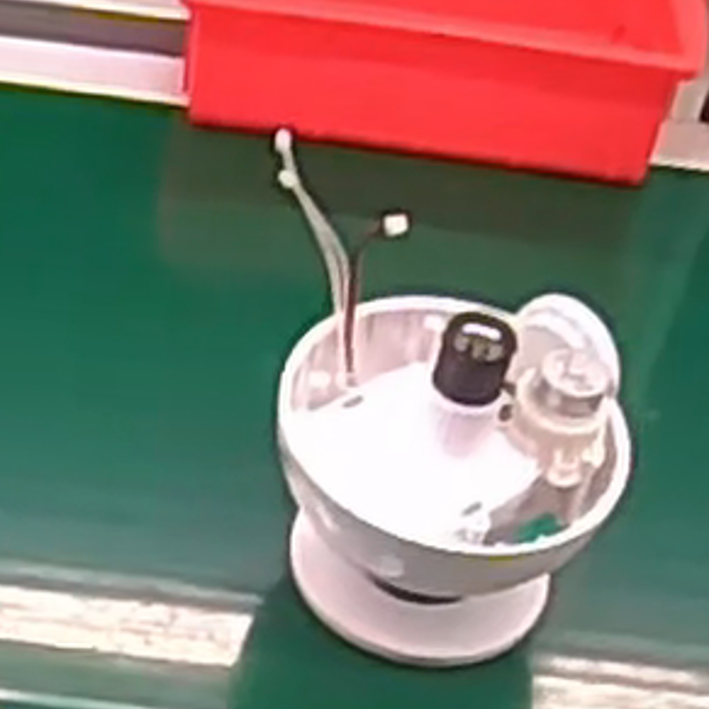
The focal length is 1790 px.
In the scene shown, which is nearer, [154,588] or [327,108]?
[154,588]

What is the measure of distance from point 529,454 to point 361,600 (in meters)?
0.083

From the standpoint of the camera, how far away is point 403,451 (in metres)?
0.595

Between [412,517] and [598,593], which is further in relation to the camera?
[598,593]

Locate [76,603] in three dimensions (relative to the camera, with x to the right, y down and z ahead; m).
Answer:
(-0.097, 0.087, 0.621)

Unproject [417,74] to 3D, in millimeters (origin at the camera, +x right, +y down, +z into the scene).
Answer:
(29, -128, 827)

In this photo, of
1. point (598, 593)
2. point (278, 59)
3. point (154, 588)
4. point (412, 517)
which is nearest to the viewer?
point (412, 517)

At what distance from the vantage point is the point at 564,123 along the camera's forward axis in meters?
0.838

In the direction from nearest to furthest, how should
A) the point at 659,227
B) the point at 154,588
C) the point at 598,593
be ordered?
the point at 154,588 → the point at 659,227 → the point at 598,593

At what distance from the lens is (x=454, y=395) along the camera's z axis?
1.936ft

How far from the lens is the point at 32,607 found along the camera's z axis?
617mm

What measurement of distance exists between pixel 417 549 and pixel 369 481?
29 mm

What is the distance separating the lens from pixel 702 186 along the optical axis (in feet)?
3.081

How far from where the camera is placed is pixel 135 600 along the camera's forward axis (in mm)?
623

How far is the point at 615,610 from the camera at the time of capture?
211.6cm

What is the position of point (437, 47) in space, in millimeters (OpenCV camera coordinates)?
(37, -139, 820)

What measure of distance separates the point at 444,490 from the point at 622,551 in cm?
157.0

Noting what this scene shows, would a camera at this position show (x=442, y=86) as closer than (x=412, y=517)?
No

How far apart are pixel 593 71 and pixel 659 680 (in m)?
0.307

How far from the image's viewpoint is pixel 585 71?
0.821 meters

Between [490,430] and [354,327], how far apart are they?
66 millimetres

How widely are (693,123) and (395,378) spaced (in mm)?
334

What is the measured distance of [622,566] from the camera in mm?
2122
